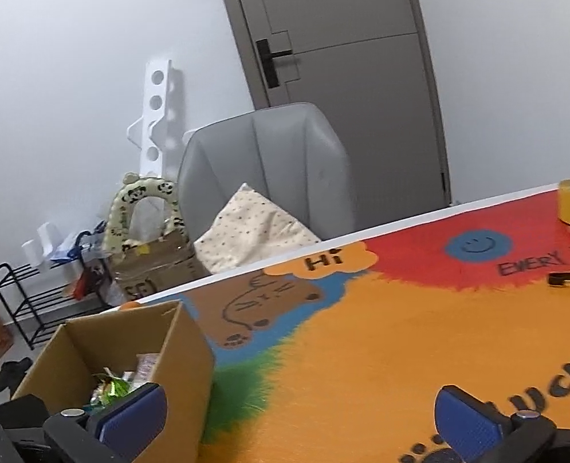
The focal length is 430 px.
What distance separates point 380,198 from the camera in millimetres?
2116

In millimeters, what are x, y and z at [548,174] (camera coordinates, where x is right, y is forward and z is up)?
(824, 1161, 203)

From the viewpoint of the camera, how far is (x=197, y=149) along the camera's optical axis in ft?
3.737

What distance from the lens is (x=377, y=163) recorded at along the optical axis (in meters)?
2.051

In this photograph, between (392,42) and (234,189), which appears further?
(392,42)

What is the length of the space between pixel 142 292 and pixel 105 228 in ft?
1.105

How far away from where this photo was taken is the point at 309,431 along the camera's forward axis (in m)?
0.330

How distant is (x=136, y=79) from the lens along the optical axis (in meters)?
1.808

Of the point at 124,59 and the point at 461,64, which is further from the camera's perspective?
the point at 124,59

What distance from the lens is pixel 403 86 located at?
190.9 cm

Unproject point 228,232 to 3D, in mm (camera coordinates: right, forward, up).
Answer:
(-146, 1099, 0)

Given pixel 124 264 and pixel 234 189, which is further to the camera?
pixel 124 264

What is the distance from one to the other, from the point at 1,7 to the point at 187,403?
2.254m

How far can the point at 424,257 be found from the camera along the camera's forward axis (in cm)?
53.9

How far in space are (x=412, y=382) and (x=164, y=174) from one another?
5.568ft

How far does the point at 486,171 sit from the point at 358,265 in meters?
1.329

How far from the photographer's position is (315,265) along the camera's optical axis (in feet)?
1.958
